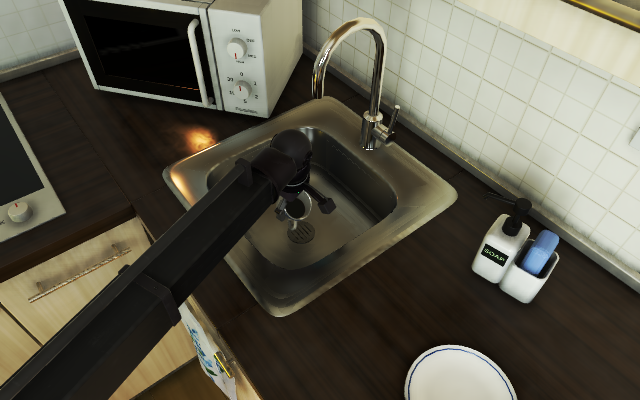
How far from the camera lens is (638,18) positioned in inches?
11.07

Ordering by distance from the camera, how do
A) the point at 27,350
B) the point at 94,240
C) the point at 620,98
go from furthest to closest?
1. the point at 27,350
2. the point at 94,240
3. the point at 620,98

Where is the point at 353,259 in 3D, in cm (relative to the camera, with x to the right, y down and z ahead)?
(6.0, 10.6, 82.2)

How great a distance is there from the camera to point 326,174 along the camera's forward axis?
1.142 metres

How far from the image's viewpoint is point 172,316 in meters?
0.617

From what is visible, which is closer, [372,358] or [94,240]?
[372,358]

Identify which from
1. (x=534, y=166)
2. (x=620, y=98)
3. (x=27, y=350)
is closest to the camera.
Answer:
(x=620, y=98)

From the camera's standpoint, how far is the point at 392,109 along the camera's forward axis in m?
1.080

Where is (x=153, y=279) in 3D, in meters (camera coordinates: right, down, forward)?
(-0.219, 0.105, 0.607)

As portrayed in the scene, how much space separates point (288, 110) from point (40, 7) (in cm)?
66.6

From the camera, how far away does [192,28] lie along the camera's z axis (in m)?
0.904

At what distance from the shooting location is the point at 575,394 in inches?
26.46

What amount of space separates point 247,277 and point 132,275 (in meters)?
0.255

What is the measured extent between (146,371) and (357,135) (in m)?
0.921

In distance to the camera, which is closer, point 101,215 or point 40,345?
point 101,215

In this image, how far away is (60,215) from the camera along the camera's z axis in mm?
879

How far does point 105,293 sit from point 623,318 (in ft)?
2.570

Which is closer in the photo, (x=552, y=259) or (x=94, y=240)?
(x=552, y=259)

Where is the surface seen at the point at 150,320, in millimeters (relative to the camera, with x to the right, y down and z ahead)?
(-213, 151, 578)

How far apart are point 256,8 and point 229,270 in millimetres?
507

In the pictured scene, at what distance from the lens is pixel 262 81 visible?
38.99 inches

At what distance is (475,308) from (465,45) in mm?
475

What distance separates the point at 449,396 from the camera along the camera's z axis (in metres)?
0.664
